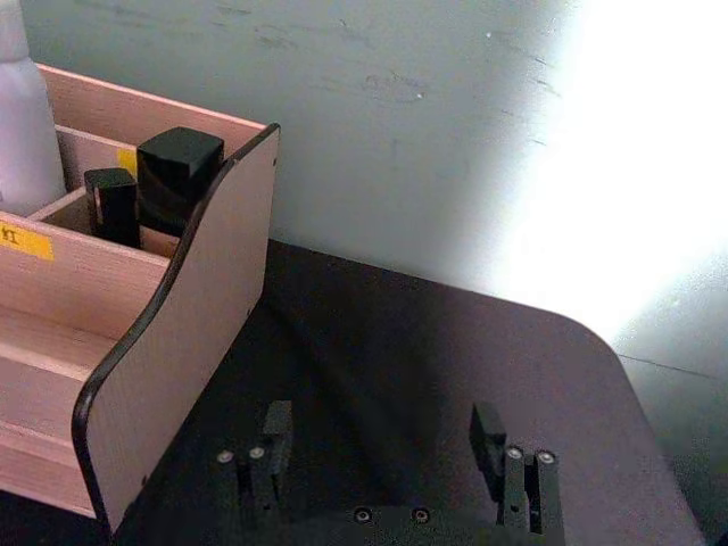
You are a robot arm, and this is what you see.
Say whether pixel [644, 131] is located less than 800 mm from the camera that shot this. yes
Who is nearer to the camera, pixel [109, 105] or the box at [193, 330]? box at [193, 330]
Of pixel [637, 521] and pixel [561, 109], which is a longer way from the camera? pixel [561, 109]
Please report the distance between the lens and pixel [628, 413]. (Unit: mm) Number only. 330
